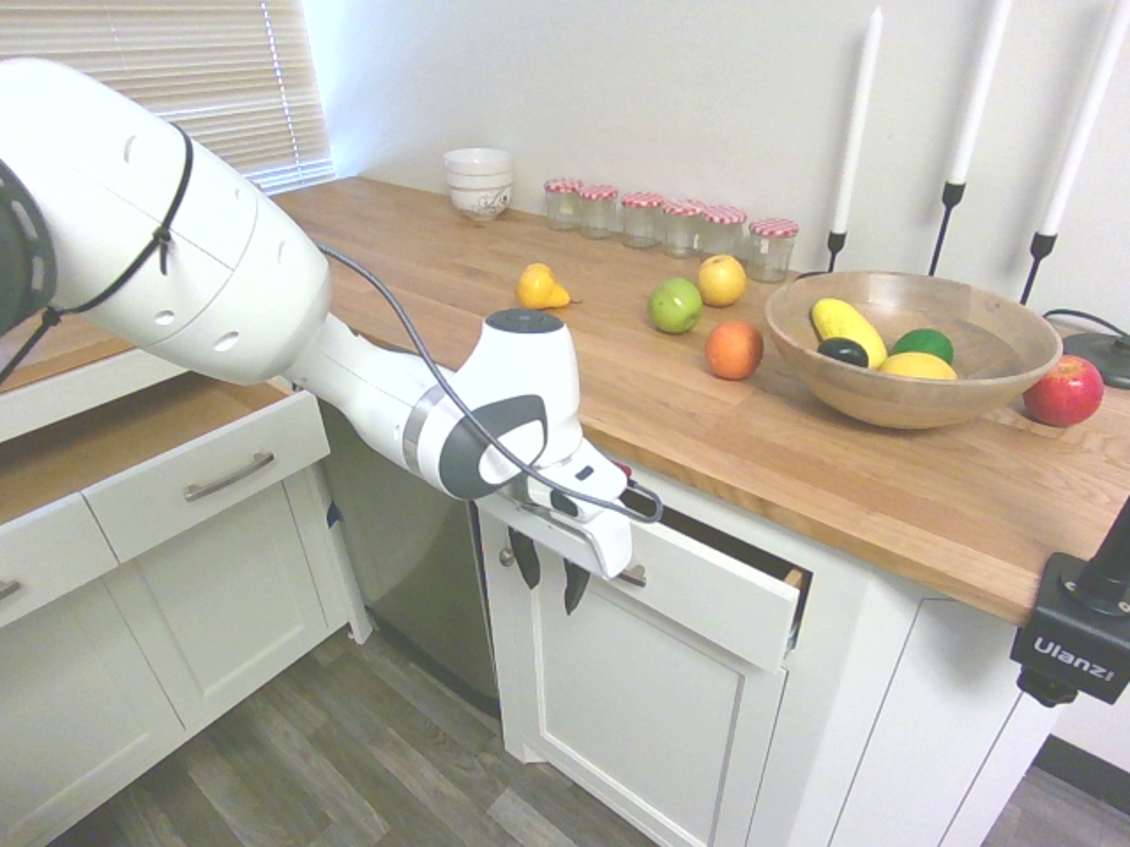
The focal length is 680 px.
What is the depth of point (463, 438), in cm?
51.9
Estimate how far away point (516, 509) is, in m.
0.713
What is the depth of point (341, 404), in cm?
56.6
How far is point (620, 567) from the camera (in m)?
0.653
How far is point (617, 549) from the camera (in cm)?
64.0
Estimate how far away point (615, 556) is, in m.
0.642
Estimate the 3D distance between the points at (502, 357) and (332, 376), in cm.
13.5
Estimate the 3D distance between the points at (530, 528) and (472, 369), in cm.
22.5
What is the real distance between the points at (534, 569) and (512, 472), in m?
0.247
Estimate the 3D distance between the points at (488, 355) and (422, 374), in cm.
6.2
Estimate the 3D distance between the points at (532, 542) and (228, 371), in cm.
43.7
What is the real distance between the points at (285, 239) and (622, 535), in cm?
40.3
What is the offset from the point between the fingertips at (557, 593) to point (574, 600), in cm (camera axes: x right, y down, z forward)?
2.0, -0.1, -3.4
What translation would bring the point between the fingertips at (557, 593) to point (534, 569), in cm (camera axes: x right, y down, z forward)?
-2.6, -2.9, -0.6
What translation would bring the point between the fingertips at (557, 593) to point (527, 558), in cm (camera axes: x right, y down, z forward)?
-3.4, -4.3, -1.2
